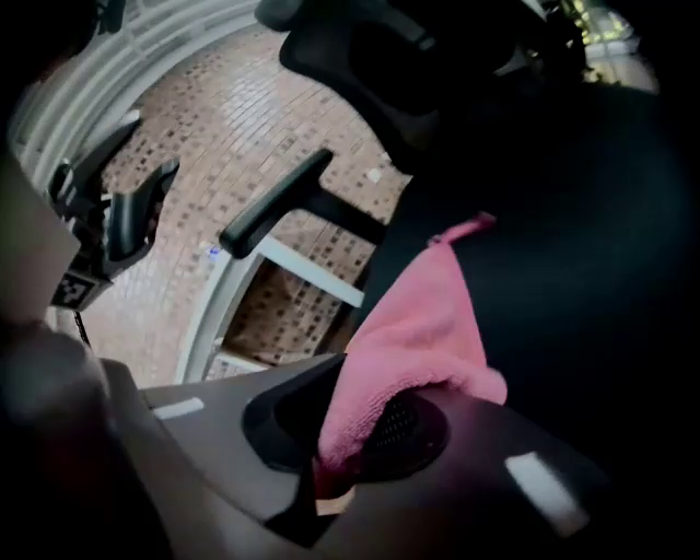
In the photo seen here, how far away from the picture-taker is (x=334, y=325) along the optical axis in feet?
3.746

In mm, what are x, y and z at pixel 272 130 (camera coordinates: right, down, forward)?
(-501, -914, 787)

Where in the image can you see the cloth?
[421, 338]

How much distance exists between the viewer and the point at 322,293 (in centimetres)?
108.0

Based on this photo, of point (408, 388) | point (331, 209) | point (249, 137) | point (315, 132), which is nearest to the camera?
point (408, 388)

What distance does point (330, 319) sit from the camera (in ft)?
3.701

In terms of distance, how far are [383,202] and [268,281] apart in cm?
97.7

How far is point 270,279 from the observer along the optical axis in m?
0.932

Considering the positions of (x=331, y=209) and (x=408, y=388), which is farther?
(x=331, y=209)

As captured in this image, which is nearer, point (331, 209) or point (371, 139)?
point (331, 209)

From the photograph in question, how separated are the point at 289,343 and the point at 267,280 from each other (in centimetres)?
45.3

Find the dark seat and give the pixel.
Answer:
[592,284]

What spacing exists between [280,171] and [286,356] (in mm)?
1200

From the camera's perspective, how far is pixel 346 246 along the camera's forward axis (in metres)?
1.113

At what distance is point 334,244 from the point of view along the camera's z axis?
3.530ft

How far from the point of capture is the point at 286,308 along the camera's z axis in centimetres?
99.4

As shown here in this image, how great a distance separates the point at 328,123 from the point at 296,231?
83.1 cm

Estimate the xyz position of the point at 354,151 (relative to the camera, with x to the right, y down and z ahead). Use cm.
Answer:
(2.0, -89.6, 103.5)

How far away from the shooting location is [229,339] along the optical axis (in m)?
0.866
